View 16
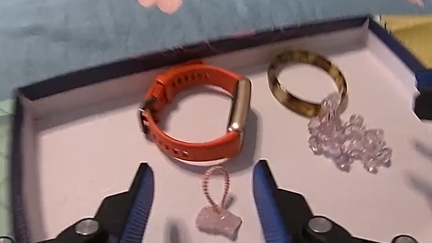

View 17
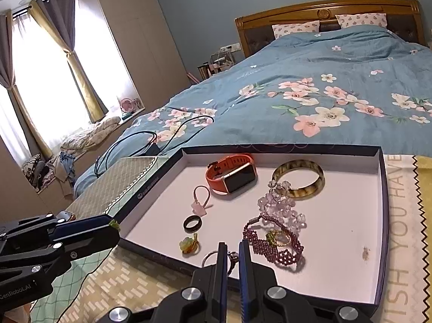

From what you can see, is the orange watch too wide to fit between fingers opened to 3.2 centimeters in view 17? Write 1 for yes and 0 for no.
1

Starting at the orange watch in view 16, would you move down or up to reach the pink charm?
Down

